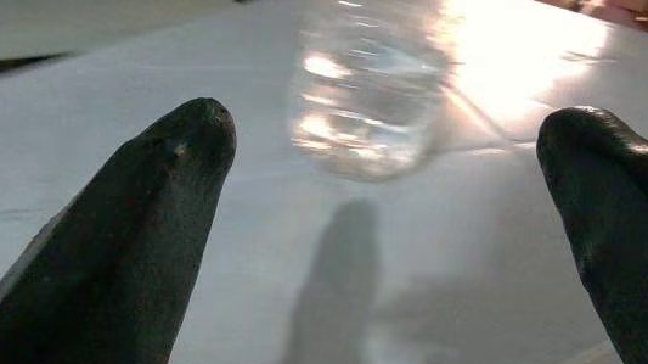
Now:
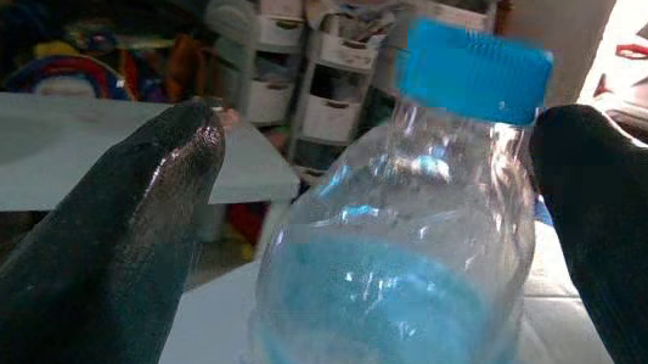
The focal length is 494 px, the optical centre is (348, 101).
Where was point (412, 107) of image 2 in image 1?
moved
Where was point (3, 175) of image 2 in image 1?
out of view
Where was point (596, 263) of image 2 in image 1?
on the gripper
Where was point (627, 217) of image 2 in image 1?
on the gripper
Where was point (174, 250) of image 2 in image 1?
on the gripper
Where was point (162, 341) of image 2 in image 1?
on the gripper
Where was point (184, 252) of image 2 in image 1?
on the gripper
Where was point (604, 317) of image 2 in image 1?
on the gripper
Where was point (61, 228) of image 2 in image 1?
on the gripper
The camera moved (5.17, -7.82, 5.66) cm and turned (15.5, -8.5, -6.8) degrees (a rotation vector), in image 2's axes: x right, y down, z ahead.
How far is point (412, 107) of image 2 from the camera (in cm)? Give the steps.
In image 1: it moved, so can't triangulate
Depth ≈ 9.8 cm
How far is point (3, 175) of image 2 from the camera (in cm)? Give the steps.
In image 1: out of view, so can't triangulate
Depth ≈ 89.4 cm
